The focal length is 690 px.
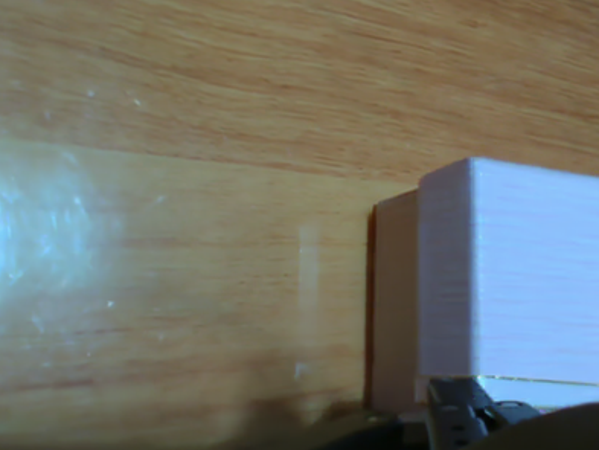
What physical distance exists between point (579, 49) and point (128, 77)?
234 mm

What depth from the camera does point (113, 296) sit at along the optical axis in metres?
0.249

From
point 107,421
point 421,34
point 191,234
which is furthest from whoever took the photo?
point 421,34

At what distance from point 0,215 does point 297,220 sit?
10.8cm

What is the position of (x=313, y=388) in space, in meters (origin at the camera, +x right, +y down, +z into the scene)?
(0.005, 0.065, 0.273)

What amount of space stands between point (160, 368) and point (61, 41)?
122mm

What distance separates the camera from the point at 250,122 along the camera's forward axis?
279 mm

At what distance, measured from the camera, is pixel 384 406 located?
0.877ft

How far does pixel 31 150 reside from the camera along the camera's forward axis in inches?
9.66

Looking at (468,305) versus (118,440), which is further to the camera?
(118,440)

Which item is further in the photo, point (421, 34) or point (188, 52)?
point (421, 34)

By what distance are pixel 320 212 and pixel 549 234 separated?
94 millimetres

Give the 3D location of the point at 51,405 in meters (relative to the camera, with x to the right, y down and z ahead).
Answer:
(-0.083, 0.060, 0.236)

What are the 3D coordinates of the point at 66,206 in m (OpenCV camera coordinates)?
(-0.082, -0.006, 0.247)

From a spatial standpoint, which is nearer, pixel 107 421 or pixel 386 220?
pixel 107 421

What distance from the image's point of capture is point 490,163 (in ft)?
0.744

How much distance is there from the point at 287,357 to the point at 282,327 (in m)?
0.012

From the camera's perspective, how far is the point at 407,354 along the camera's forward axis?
25.2cm

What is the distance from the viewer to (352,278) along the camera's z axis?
0.941ft

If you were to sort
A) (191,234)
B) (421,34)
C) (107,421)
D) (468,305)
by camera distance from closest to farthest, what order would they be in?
1. (468,305)
2. (107,421)
3. (191,234)
4. (421,34)

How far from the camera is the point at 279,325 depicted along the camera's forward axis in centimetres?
27.2

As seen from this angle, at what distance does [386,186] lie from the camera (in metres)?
0.299
